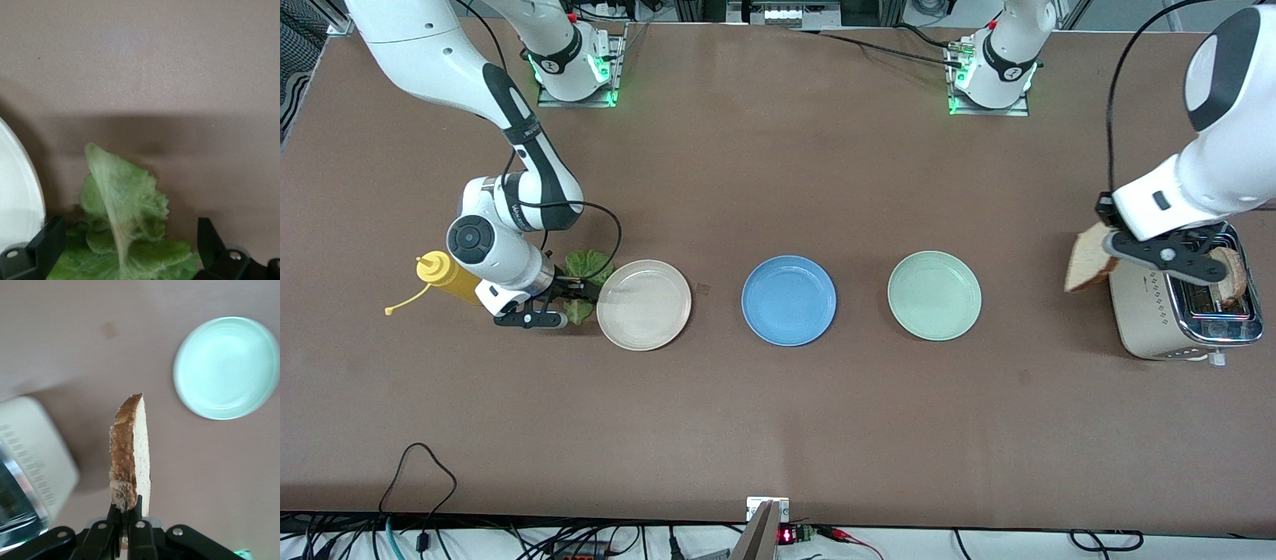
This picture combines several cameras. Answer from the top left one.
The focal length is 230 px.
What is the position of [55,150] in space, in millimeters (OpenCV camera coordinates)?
(-60, 7, 164)

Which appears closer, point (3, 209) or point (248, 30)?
point (248, 30)

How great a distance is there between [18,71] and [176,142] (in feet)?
0.393

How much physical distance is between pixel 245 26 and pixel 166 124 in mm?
83

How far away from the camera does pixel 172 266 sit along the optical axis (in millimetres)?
165

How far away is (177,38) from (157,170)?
0.091 metres

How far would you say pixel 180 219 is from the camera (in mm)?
168

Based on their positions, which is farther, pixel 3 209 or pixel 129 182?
pixel 3 209

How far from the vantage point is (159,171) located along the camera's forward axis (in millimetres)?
163

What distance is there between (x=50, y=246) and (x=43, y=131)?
77 millimetres

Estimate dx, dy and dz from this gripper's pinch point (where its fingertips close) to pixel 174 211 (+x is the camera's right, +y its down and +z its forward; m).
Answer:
(0.030, -0.007, 0.004)

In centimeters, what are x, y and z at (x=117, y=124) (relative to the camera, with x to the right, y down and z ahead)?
(-1.6, -1.0, 15.9)

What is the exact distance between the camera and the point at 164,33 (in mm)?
149

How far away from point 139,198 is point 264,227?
0.100m

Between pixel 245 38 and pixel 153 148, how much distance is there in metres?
0.096

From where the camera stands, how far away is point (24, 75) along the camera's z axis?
0.157 m

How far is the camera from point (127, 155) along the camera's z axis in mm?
162

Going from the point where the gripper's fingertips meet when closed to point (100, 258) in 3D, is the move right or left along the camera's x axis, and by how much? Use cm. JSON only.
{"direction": "left", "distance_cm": 2.4}

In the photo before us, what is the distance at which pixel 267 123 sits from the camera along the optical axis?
0.154 m

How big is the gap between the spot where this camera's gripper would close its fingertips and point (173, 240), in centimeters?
3.3

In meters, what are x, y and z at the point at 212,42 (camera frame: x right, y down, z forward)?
(0.048, -0.065, 0.148)

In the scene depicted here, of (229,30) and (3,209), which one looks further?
(3,209)

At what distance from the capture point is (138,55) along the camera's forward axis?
15.2 centimetres

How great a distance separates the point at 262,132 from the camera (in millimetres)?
155

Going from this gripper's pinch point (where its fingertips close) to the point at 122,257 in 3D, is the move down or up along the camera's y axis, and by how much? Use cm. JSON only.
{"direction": "down", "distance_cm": 1.8}
